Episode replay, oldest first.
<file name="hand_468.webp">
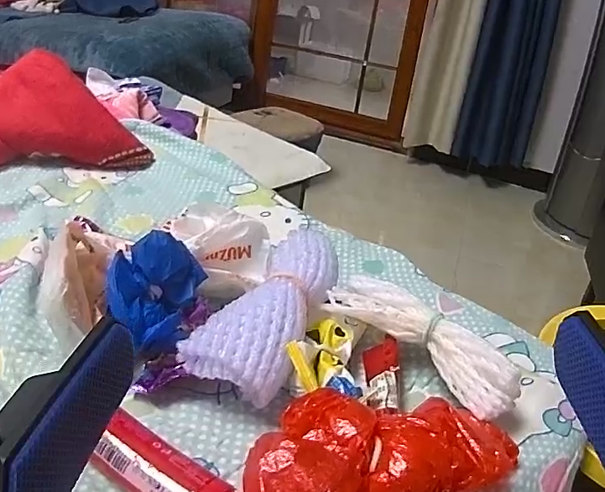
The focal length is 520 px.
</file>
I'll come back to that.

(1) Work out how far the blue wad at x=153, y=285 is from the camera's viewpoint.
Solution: 29cm
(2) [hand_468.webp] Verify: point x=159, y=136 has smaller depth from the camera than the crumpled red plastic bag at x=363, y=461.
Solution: no
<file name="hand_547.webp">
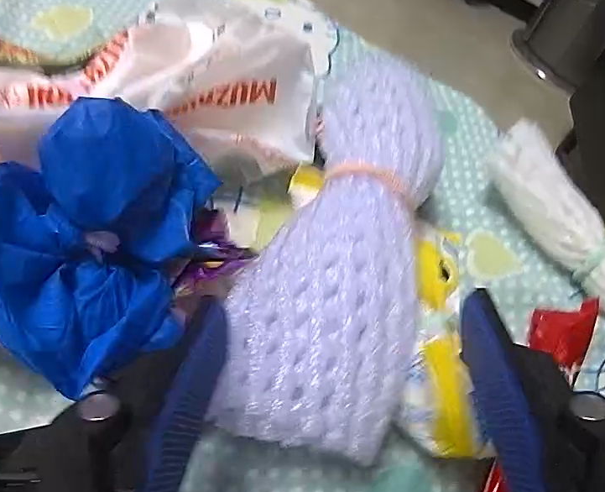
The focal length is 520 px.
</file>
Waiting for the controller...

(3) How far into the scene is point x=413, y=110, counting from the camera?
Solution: 17cm
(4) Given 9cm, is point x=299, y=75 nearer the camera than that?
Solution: no
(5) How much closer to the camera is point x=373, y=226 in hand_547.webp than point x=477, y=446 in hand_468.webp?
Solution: 9cm
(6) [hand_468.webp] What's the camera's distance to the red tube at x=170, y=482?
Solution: 21cm
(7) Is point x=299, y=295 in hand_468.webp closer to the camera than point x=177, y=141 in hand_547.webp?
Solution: no
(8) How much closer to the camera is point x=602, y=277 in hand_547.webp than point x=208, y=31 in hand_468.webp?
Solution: 181cm
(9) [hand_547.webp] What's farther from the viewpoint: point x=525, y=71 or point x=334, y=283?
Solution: point x=525, y=71
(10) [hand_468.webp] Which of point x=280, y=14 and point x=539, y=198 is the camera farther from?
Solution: point x=280, y=14
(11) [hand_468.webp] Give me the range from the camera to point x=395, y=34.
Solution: 228cm
